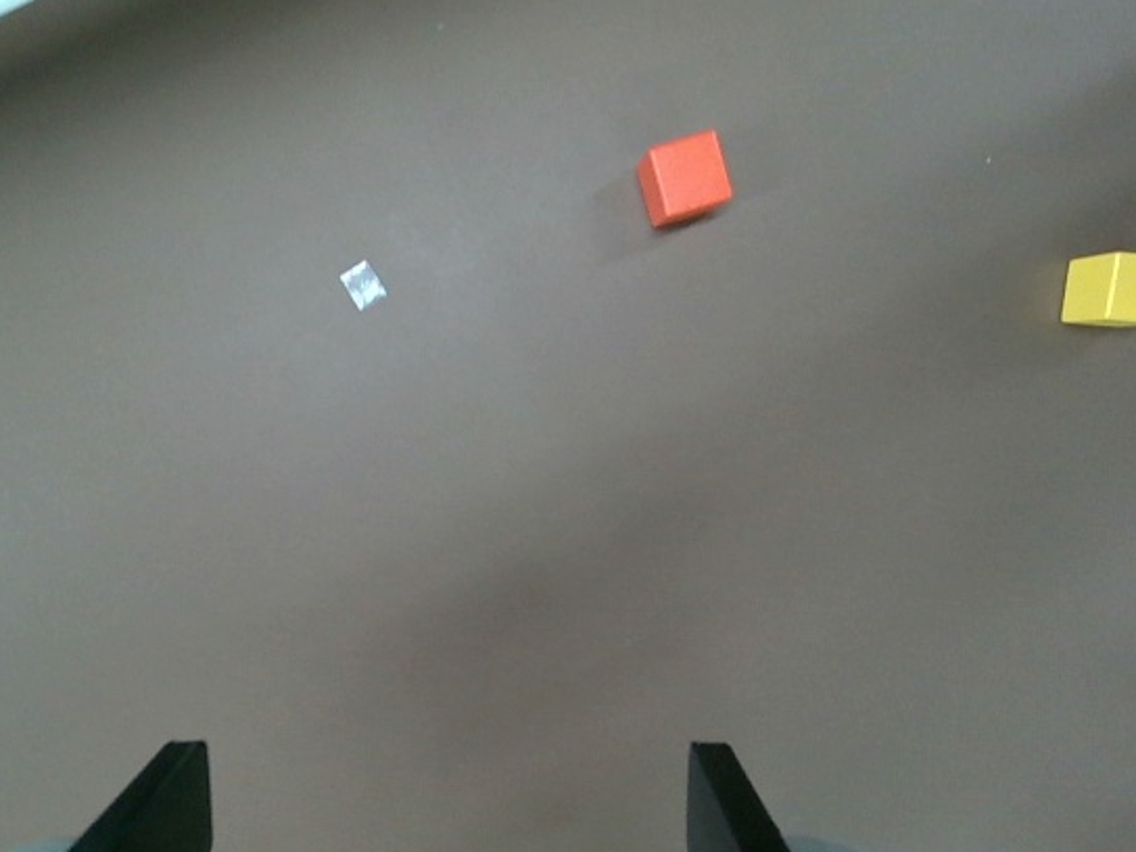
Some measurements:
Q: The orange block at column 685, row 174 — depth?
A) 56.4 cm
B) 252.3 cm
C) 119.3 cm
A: A
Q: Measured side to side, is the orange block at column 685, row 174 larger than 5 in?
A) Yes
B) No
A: B
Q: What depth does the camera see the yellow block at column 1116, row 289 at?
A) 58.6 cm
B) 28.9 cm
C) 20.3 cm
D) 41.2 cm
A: A
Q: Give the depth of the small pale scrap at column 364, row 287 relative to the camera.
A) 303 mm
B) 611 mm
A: B
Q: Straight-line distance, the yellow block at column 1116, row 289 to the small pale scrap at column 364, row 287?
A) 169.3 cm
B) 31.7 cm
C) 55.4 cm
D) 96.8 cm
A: C
